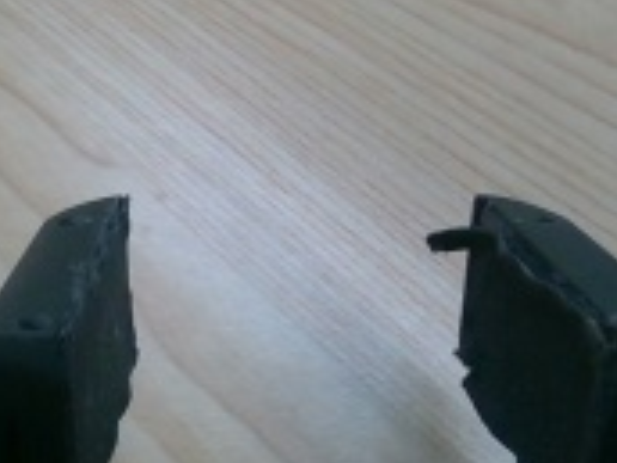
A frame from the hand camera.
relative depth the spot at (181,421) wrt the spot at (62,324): 2.5 inches.
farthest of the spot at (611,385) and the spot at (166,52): The spot at (166,52).
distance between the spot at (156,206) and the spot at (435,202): 2.1 inches.
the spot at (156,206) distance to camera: 6.0 inches.
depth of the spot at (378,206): 6.0 inches.
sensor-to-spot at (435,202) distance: 6.0 inches.
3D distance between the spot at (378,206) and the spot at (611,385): 3.2 inches.
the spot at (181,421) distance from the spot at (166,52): 3.2 inches.
